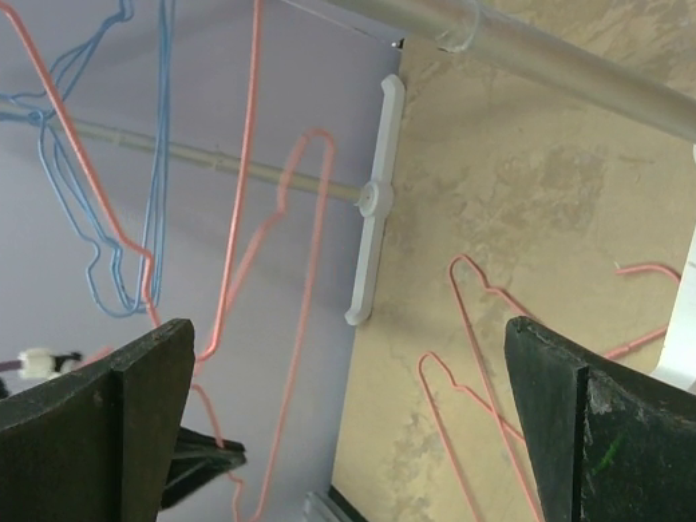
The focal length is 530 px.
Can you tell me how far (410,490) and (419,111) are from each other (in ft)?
1.661

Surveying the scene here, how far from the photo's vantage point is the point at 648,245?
0.420 m

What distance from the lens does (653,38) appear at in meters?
0.444

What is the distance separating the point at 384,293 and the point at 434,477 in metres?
0.259

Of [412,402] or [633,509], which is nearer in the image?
[633,509]

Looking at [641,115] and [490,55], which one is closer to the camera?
[490,55]

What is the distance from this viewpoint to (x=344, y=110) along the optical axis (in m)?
0.825

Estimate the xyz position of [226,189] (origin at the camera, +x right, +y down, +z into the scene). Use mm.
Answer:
(-173, -102, 756)

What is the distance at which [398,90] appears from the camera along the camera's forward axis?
78.2 centimetres

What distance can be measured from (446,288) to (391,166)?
0.234m

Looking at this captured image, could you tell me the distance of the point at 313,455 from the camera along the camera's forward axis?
0.845m

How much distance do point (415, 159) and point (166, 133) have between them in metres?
0.334

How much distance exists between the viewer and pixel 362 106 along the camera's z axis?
32.95 inches

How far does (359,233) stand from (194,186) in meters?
0.266

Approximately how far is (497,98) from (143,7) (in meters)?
0.467

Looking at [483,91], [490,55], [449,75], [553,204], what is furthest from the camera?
[449,75]

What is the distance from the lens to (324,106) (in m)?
0.810

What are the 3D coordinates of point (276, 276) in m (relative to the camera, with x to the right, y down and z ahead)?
(-0.108, 0.024, 0.797)

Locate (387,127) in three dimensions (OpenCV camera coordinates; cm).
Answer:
(5.9, -19.8, 78.6)

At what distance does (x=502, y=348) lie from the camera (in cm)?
54.3

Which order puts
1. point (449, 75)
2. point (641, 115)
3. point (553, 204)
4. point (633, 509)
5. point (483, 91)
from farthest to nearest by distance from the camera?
point (449, 75) > point (483, 91) > point (553, 204) > point (641, 115) > point (633, 509)

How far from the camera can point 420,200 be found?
71.1 cm
